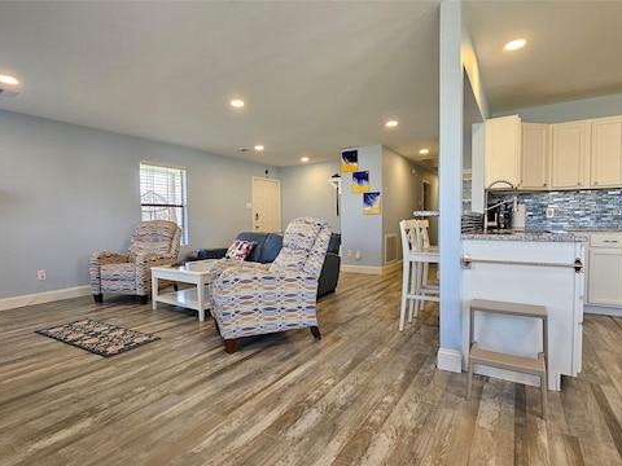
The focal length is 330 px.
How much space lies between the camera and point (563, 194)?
4.01 metres

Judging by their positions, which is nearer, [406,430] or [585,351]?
[406,430]

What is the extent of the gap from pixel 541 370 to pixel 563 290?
57cm

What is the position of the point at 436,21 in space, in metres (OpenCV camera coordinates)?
(0.86, -1.46, 2.30)

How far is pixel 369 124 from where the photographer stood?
15.4 ft

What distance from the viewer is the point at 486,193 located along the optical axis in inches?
139

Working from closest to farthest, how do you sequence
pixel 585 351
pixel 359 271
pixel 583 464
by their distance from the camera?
1. pixel 583 464
2. pixel 585 351
3. pixel 359 271

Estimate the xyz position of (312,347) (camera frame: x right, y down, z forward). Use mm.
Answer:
(13, 928, 2686)

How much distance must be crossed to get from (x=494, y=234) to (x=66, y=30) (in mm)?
3240

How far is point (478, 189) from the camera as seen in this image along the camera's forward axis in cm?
350

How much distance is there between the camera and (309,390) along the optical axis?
79.0 inches

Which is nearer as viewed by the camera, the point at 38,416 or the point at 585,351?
the point at 38,416

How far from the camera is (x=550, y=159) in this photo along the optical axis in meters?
3.83

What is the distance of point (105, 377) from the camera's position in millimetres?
2177

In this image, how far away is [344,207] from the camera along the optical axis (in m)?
6.49

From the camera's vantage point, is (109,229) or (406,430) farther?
(109,229)

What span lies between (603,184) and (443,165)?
2.71 meters

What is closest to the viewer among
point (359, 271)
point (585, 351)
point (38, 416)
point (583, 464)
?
point (583, 464)

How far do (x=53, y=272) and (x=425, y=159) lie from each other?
728 centimetres

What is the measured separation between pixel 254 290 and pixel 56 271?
132 inches

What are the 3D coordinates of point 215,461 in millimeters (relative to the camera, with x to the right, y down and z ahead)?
(-408, 978, 1412)

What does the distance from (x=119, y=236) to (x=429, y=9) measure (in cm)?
486

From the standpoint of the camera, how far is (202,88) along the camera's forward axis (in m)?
3.32
